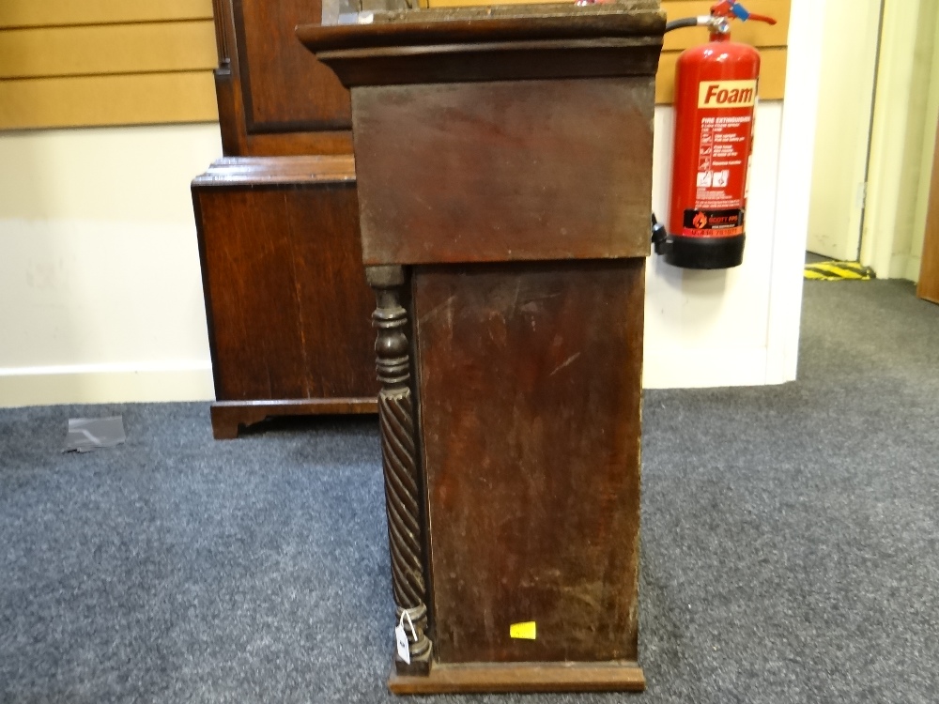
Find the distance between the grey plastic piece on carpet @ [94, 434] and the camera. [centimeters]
About 320.2 cm from the camera.

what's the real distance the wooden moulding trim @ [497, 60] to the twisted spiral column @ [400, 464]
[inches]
Somewhere around 26.9 in.

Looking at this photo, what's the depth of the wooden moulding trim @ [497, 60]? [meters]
1.724 m from the camera.

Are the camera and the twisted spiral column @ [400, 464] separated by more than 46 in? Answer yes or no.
Yes.

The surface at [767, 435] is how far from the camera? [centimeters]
Its depth is about 303.3 cm.

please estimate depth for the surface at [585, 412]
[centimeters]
The camera is 189.9 cm from the surface at [585, 412].

